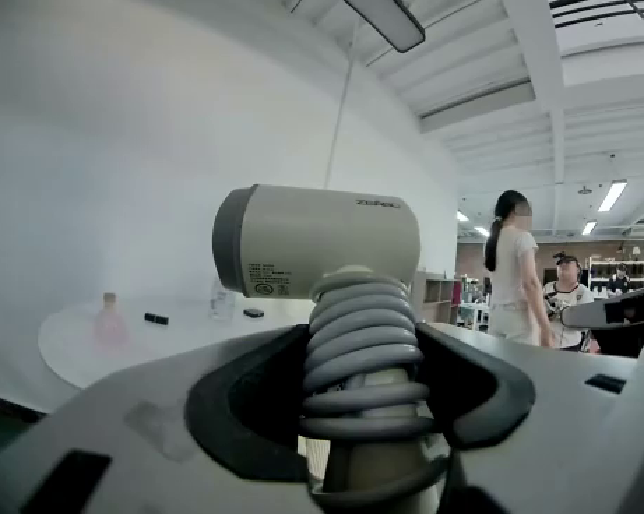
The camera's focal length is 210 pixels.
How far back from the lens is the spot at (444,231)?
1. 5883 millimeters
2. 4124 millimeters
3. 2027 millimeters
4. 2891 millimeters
3
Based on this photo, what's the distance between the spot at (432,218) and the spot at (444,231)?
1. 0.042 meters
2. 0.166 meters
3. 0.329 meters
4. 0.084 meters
3
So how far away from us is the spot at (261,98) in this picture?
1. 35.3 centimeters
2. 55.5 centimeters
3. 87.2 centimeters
3
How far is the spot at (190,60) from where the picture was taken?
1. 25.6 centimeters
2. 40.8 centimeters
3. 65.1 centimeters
3
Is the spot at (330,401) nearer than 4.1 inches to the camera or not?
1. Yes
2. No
1
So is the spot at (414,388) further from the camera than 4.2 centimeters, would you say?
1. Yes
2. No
1
